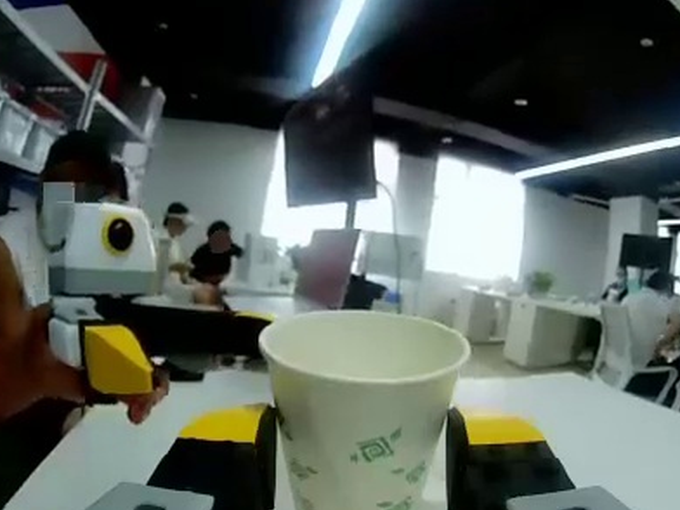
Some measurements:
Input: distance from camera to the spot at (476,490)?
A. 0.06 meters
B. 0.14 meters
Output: A
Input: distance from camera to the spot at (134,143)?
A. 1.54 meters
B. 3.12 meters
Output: B
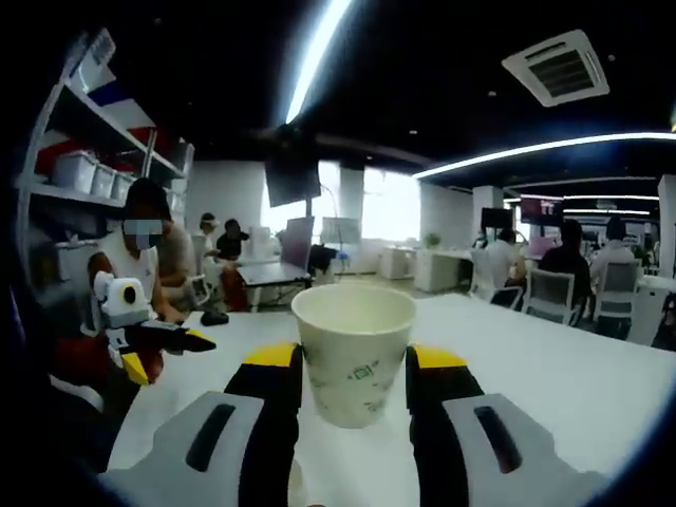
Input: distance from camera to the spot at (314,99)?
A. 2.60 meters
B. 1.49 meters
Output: A
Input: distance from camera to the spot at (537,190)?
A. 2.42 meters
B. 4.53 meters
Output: B
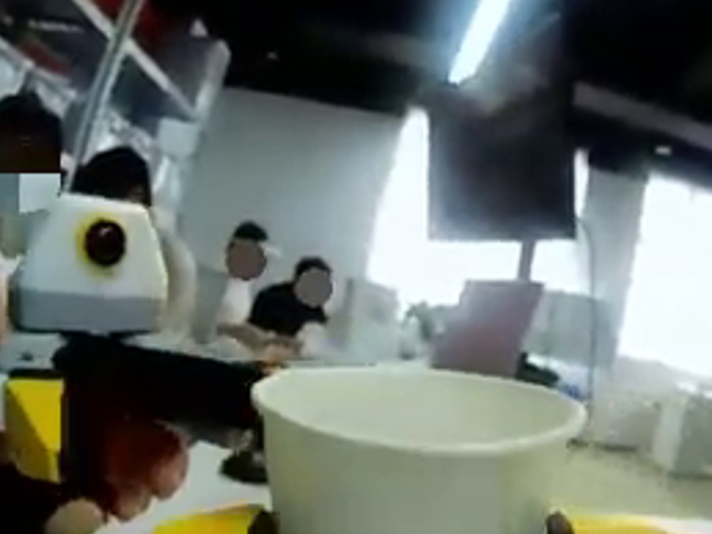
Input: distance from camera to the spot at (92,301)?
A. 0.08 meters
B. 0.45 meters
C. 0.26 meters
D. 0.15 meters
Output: C
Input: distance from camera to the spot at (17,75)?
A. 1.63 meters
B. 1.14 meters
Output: A
